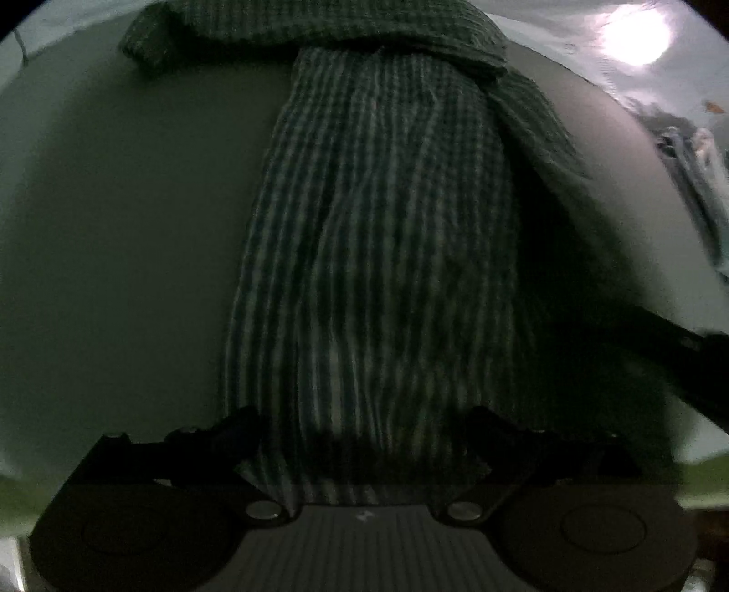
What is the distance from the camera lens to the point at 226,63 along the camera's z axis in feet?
0.83

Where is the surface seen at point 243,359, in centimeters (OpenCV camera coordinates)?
(-5.8, 2.0, 15.4)

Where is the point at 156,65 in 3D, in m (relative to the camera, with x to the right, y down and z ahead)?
(-0.228, -0.274, 0.237)

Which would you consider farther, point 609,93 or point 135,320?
point 609,93

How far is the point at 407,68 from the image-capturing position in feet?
0.79

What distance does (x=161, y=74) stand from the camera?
236 millimetres

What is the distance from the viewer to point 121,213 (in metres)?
0.18

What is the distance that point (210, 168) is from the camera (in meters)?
0.20

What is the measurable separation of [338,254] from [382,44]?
0.26 meters

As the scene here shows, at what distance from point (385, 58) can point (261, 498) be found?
1.105ft

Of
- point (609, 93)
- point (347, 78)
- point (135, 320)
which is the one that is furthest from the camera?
point (609, 93)

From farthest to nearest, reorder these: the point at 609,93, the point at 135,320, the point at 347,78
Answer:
the point at 609,93 → the point at 347,78 → the point at 135,320

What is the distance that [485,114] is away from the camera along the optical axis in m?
0.22

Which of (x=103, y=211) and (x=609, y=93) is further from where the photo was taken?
(x=609, y=93)

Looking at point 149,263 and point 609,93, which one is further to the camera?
point 609,93

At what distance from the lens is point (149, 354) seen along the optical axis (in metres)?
0.15

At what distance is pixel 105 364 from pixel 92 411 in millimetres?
29

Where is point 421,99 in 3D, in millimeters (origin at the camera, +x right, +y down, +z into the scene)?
(44, -170, 222)

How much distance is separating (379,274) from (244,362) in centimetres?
7.6

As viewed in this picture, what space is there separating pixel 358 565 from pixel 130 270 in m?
0.20

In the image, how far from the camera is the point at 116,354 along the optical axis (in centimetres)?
15.0

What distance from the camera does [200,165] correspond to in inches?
7.91

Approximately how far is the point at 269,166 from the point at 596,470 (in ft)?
0.73
